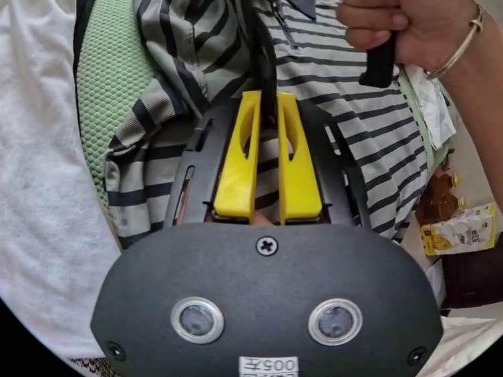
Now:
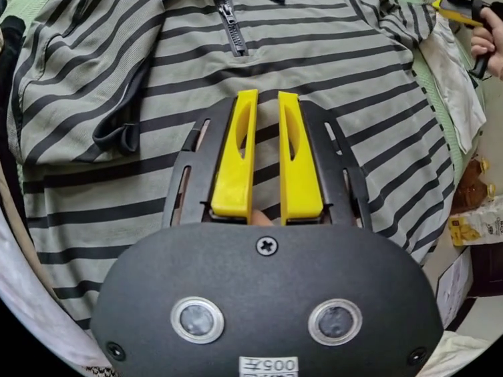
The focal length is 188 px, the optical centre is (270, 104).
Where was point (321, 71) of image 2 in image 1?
[341, 70]
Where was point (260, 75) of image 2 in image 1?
[307, 65]
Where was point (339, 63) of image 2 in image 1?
[351, 68]
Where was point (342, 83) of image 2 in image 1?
[353, 80]
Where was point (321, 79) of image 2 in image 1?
[341, 75]
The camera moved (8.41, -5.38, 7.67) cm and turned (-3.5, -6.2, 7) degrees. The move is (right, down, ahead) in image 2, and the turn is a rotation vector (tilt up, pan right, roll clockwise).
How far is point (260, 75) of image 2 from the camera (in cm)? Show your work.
Match in image 1: (307, 65)
Lens distortion: small
Corrected for the turn = (307, 65) rotated by (3.5, 6.2, -7) degrees = (323, 46)
Parallax in x = 323 - 260 = 63 px
Pixels from centre = 323 - 270 = 53 px
Depth = (focal length * move right - pixels from centre * move ahead) / parallax = (188 * 8.41 - 53 * 7.67) / 63 = (1581.08 - 406.51) / 63 = 1174.57 / 63 = 18.6 cm
